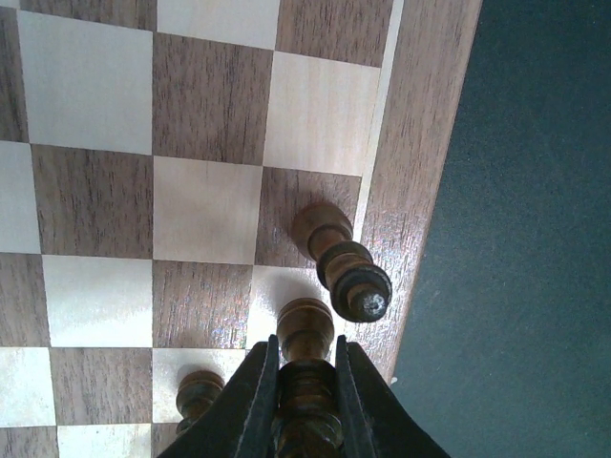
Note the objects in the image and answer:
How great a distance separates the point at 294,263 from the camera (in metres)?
0.118

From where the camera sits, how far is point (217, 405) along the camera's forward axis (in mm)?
60

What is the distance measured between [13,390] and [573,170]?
0.216 metres

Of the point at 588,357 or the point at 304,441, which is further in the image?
the point at 588,357

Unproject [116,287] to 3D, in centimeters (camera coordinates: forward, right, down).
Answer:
(11.1, -5.7, 1.7)

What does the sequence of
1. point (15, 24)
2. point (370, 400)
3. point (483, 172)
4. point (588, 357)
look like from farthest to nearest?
point (588, 357), point (483, 172), point (15, 24), point (370, 400)

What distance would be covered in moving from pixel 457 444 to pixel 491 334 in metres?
0.066

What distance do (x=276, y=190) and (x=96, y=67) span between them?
0.055 meters

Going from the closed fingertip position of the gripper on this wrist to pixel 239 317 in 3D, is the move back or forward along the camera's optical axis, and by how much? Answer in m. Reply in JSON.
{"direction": "forward", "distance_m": 0.025}

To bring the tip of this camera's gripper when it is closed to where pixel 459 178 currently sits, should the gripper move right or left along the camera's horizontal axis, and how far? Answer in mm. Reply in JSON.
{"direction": "right", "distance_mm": 58}

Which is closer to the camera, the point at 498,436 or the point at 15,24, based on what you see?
the point at 15,24

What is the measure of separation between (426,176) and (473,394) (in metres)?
0.126

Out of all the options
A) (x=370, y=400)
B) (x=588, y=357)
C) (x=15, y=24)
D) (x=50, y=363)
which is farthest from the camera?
(x=588, y=357)

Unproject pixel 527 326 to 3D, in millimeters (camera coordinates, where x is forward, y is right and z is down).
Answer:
(174, 103, 45)

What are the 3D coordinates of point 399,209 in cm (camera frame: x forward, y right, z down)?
(11.8, 2.9, -0.7)

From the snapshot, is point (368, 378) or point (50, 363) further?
point (50, 363)

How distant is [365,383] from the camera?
0.068 m

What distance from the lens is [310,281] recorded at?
12.1cm

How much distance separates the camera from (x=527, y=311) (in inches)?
6.73

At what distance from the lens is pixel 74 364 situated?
117 millimetres

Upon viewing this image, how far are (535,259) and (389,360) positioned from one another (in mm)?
82

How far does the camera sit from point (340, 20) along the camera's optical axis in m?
0.098

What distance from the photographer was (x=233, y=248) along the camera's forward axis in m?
0.113

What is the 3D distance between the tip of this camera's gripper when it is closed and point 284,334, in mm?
21

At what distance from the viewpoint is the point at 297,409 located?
0.268 ft

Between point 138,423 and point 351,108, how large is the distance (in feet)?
0.410

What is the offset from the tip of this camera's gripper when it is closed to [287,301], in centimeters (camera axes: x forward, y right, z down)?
(2.6, -0.7, -1.0)
